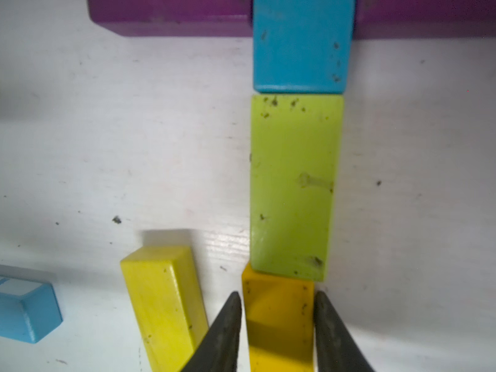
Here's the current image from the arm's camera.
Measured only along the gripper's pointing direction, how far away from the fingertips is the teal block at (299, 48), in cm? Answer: Around 1.0 cm
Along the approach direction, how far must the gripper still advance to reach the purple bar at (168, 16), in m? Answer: Around 0.022 m
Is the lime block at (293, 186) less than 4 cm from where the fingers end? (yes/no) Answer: No
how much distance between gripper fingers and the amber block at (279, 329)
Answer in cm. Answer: Around 1.1 cm
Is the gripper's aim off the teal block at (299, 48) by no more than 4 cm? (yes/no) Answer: No
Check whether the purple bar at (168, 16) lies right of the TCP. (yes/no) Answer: No
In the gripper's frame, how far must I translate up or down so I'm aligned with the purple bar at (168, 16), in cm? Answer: Up by 10.4 cm
